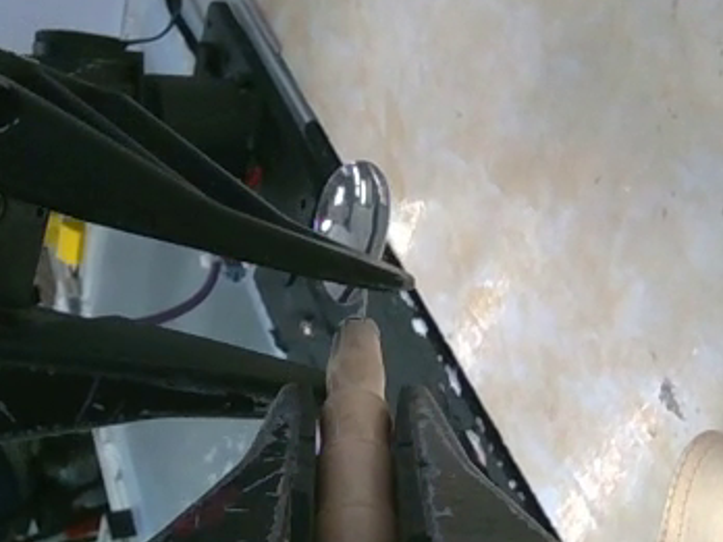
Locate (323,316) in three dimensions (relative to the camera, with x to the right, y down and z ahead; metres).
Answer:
(-0.019, 0.024, 0.464)

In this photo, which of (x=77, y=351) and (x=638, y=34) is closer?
(x=77, y=351)

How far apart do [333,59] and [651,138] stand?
22.1cm

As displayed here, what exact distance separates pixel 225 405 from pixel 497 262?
0.652 ft

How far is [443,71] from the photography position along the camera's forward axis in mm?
366

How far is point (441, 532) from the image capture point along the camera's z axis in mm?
85

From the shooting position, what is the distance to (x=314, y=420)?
0.412ft

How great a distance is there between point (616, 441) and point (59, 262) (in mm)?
900

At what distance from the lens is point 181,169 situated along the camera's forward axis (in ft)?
0.60

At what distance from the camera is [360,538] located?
99 mm

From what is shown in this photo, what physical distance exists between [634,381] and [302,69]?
0.28 meters

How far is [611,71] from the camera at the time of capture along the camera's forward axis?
0.28 metres

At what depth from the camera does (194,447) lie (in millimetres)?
667

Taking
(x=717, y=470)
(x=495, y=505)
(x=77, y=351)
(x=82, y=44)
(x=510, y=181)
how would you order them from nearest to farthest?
(x=495, y=505) → (x=77, y=351) → (x=717, y=470) → (x=510, y=181) → (x=82, y=44)

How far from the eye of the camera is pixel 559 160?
1.008 ft

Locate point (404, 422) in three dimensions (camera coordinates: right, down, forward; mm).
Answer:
(6, 21, 124)

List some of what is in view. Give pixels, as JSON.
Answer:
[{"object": "spoon", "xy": [356, 480]}]

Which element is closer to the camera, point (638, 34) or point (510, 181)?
point (638, 34)
